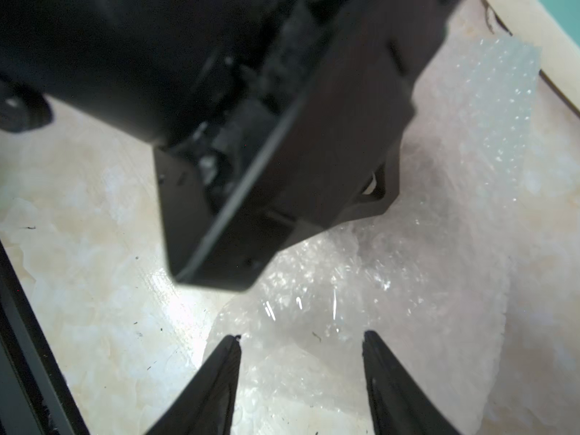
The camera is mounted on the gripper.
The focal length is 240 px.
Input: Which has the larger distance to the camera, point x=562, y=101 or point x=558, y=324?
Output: I think point x=562, y=101.
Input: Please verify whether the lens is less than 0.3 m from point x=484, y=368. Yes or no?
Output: Yes.
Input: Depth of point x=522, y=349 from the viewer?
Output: Its depth is about 0.201 m.
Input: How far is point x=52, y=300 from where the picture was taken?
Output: Looks like 0.210 m.
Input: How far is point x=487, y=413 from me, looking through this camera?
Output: 0.193 m.
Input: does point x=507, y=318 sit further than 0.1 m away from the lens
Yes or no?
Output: Yes.
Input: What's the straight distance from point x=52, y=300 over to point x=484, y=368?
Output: ~0.360 m
